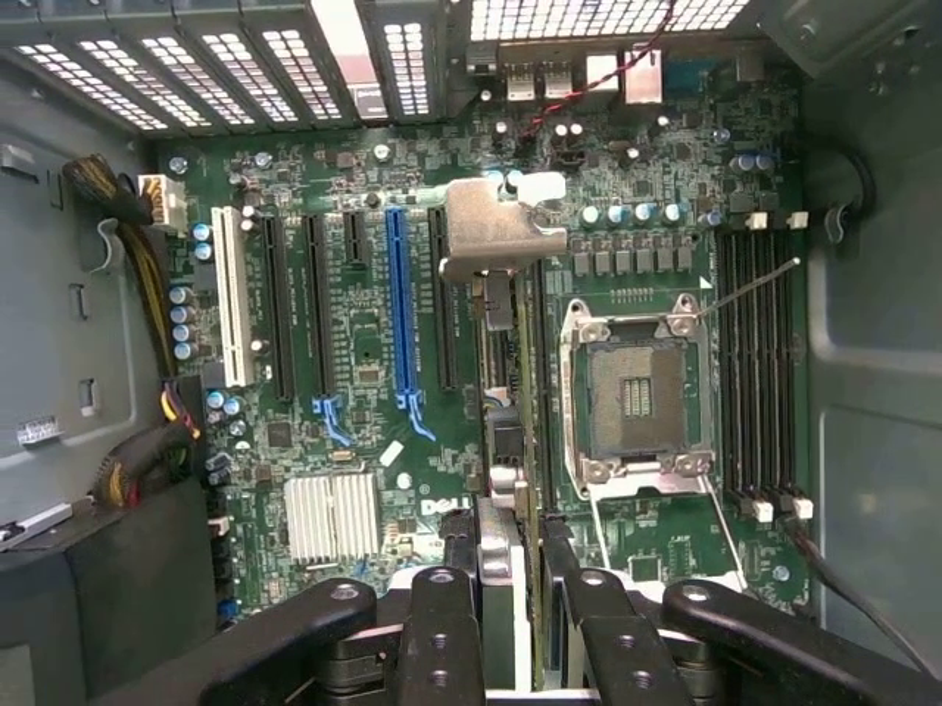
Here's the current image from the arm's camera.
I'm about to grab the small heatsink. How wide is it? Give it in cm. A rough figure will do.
~5 centimeters

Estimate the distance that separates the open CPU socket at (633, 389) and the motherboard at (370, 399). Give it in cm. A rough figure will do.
~13 centimeters

